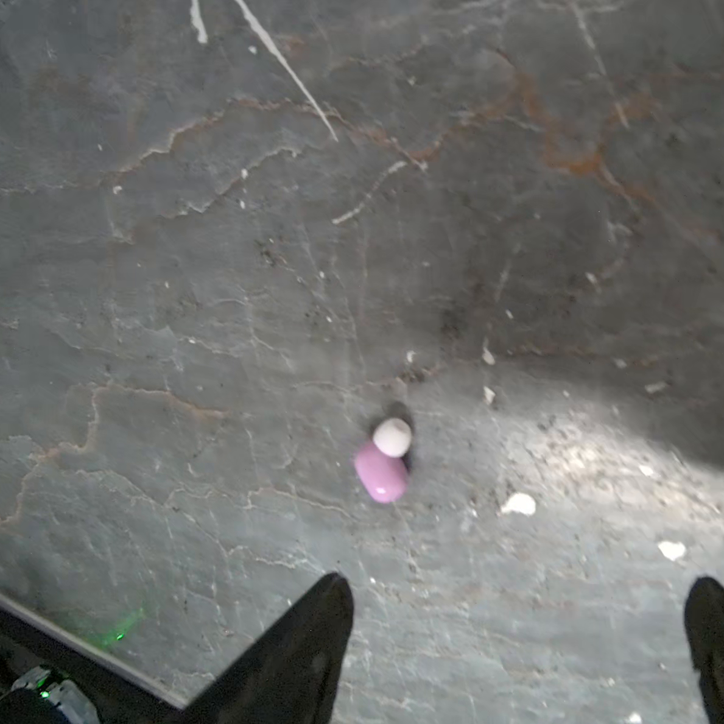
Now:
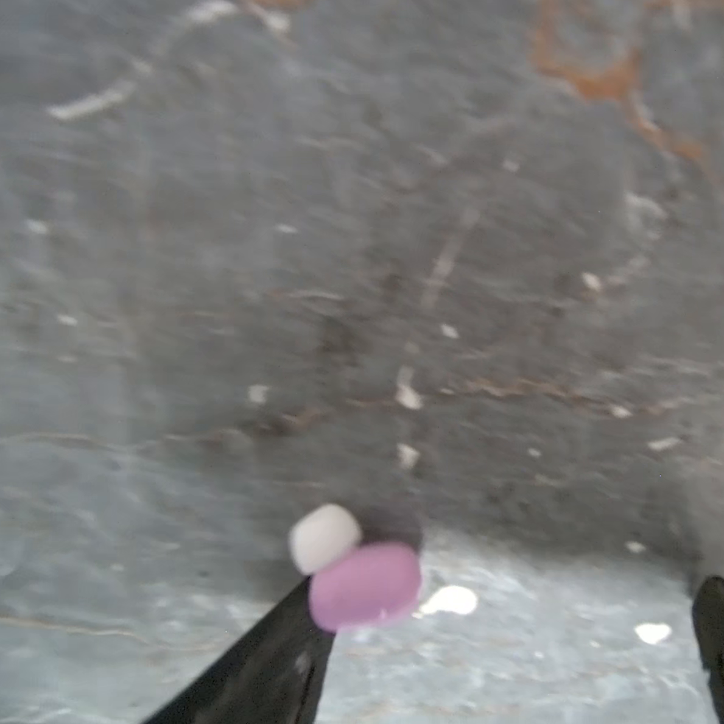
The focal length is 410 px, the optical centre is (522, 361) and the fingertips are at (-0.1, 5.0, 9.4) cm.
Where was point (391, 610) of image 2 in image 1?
[482, 508]
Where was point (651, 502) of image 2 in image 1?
[653, 433]
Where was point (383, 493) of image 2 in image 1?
[476, 420]
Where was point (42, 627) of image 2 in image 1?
[300, 500]
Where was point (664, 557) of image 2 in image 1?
[670, 480]
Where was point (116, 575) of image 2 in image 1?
[337, 469]
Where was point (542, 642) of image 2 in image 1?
[586, 547]
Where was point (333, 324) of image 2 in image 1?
[448, 314]
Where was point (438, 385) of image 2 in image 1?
[505, 348]
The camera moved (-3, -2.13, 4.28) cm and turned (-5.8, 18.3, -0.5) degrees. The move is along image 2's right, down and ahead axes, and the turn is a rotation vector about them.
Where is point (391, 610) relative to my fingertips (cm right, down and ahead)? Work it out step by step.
Same point in image 1: (482, 508)
Lens distortion: small
Without the rotation = (482, 508) rotated by (5.8, -18.3, 0.5) degrees = (343, 472)
Parallax in y = 472 - 610 = -138 px
Pixels from centre = 472 - 361 = 111 px
Depth = (focal length · move down - pixels from centre · move ahead) / parallax = (410 · (-2.13) - 111 · 4.28) / (-138) = (-873.3 - 475.08) / (-138) = -1348.38 / (-138) = 9.8 cm
Right of the camera ≈ -3.1 cm
Down from the camera ≈ 5.6 cm
Offset = (right, down, depth) - fingertips = (-3.1, 5.6, 9.8) - (-0.1, 5.0, 9.4) = (-3.0, 0.6, 0.4) cm
Between the fingers? maybe
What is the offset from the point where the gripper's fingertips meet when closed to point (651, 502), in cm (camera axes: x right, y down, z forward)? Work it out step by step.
Same point in image 1: (653, 433)
Lens distortion: small
Without the rotation = (653, 433) rotated by (5.8, -18.3, 0.5) degrees = (517, 389)
Parallax in x = 517 - 651 = -134 px
Pixels from centre = 517 - 522 = -5 px
Depth = (focal length · move right - pixels from centre · move ahead) / parallax = (410 · (-3) - (-5) · 4.28) / (-134) = (-1230 - (-21.4)) / (-134) = -1208.6 / (-134) = 9.0 cm
Right of the camera ≈ 2.9 cm
Down from the camera ≈ 2.9 cm
Offset = (right, down, depth) - fingertips = (2.9, 2.9, 9.0) - (-0.1, 5.0, 9.4) = (3.0, -2.1, -0.4) cm
Between the fingers? no
